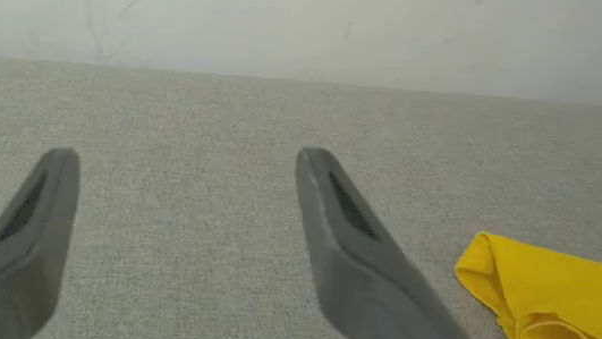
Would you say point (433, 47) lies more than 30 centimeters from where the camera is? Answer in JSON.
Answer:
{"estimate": true}
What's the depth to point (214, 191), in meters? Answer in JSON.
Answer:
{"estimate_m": 0.312}
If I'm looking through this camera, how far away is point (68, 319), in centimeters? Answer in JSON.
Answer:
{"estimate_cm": 23.4}
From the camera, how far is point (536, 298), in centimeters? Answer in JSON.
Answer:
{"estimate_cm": 29.0}
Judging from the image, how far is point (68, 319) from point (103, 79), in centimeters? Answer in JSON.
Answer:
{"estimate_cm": 21.3}
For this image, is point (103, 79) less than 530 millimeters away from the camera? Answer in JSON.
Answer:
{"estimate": true}
